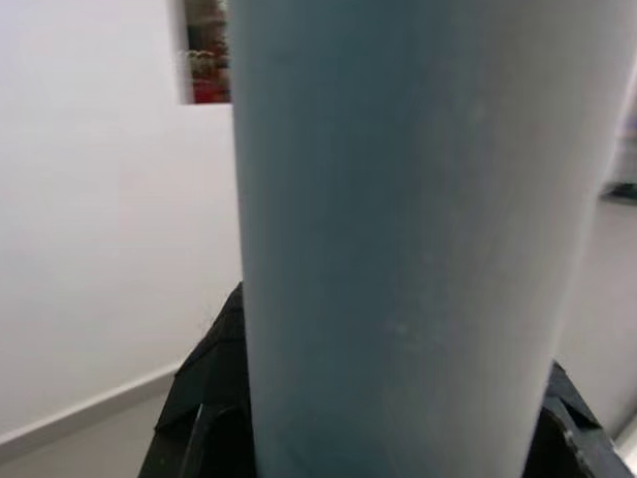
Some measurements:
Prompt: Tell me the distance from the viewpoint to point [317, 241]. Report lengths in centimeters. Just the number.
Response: 7.8

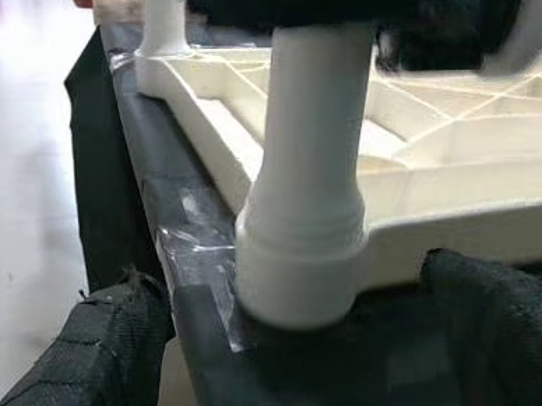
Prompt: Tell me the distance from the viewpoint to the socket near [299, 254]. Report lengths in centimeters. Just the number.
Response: 20.7

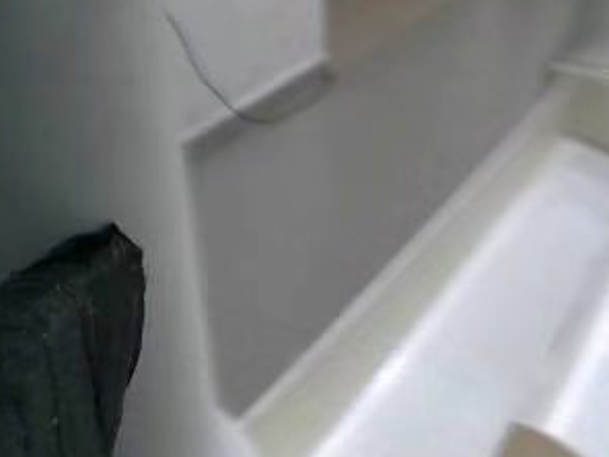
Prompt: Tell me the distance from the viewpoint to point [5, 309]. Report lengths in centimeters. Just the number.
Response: 7.9

